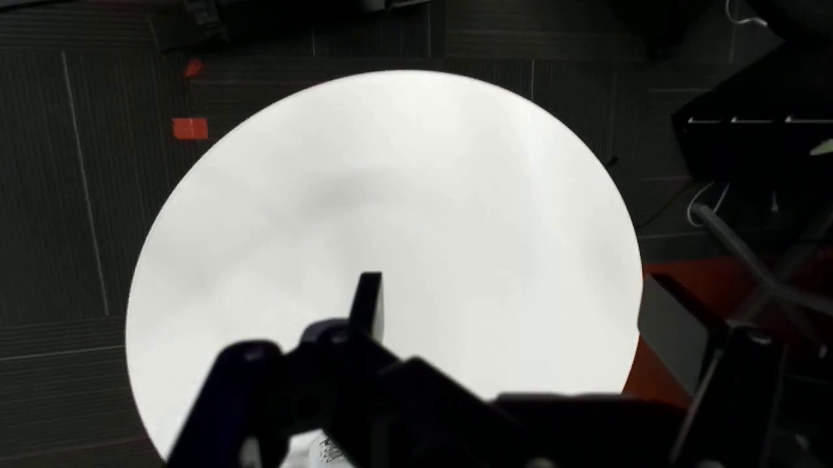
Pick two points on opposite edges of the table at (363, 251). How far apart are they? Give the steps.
True size ≈ 55.7 cm
Edge pixels: (131, 286), (628, 212)
Apparent size = sqrt((628 - 131)^2 + (286 - 212)^2) = 502 px
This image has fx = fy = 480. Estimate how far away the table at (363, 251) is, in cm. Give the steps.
Depth = focal length * true size / apparent size = 480 * 55.7 / 502 = 53.3 cm
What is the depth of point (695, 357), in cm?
12.9
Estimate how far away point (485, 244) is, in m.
0.552
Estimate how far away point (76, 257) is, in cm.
109.9
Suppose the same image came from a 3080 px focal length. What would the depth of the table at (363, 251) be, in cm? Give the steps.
Depth = focal length * true size / apparent size = 3080 * 55.7 / 502 = 341.7 cm
